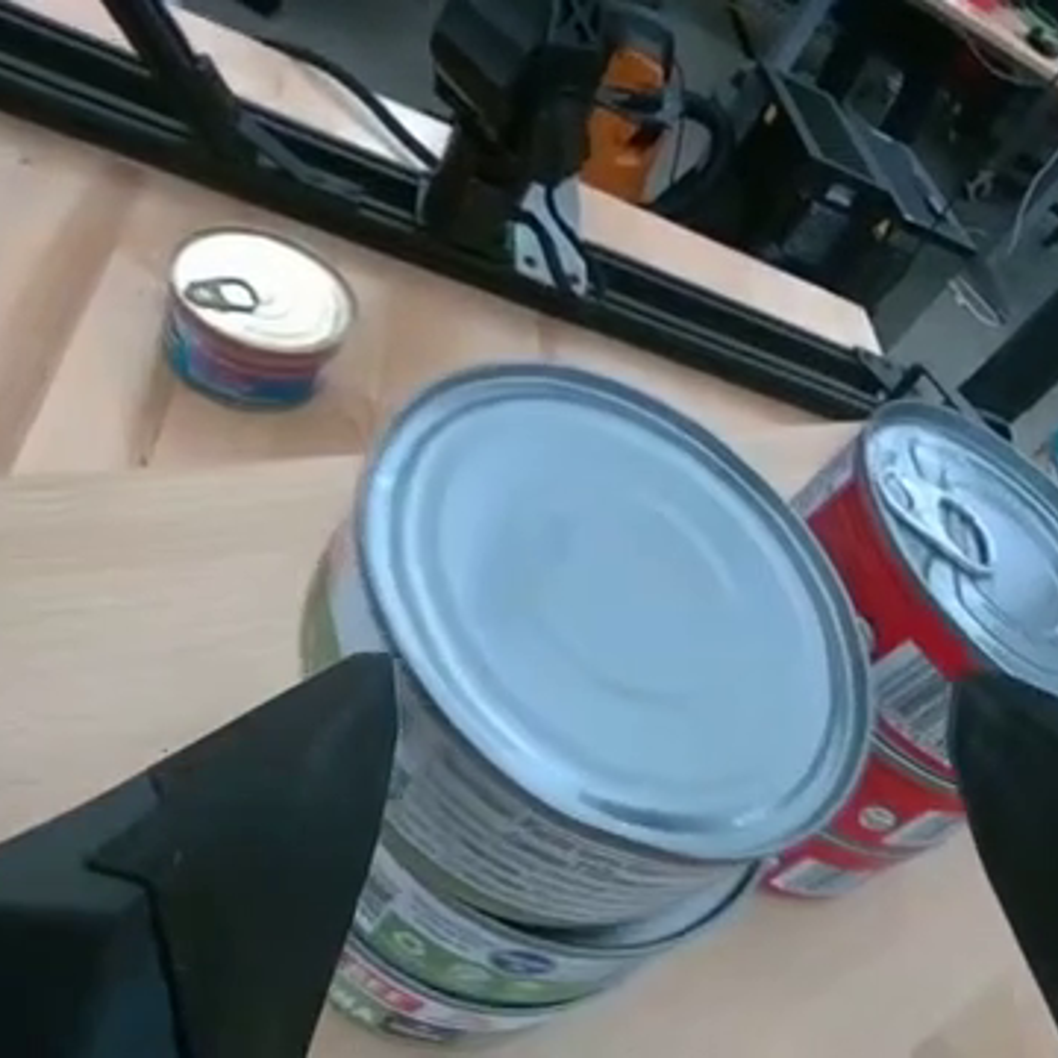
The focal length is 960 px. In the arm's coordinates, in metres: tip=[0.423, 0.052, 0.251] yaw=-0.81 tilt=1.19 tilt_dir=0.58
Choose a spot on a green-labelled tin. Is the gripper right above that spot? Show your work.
Green-labelled tin: at (489, 959)
Where the gripper would land: (624, 773)
Error right in the picture ~ -0.003 m
Error up in the picture ~ -0.009 m
Picture right, in the arm's axes = (cos(yaw), sin(yaw)) = (cos(-0.81), sin(-0.81)) = (0.689, -0.724)
Picture up, in the arm's axes = (-sin(yaw), cos(yaw)) = (0.724, 0.689)
Move = error right * picture right + error up * picture up = -0.003 * (0.689, -0.724) + (-0.009) * (0.724, 0.689) = (-0.009, -0.004) m
New position = tip + move = (0.423, 0.052) + (-0.009, -0.004) = (0.414, 0.048) m
Distance to move = sqrt((-0.009)**2 + (-0.004)**2) = 0.010 m
Lined up (within 0.02 m)? 0.010 < 0.02, so yes
